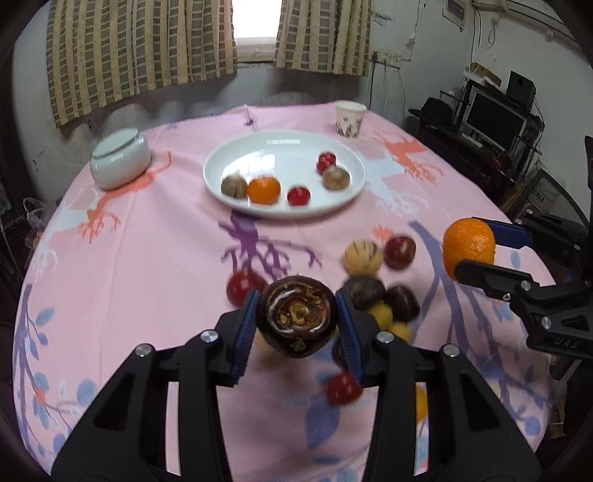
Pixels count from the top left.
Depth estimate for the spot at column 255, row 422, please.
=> Roughly 13.7 centimetres from the viewpoint.
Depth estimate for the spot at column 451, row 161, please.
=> Roughly 97.4 centimetres from the viewpoint.
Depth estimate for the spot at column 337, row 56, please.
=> Roughly 73.0 centimetres from the viewpoint.
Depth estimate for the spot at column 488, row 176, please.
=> Roughly 80.2 centimetres from the viewpoint.
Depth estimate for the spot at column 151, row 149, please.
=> Roughly 40.7 centimetres from the viewpoint.
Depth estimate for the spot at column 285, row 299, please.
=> Roughly 10.5 centimetres from the viewpoint.
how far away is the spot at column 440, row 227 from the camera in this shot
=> I'd estimate 30.1 centimetres.
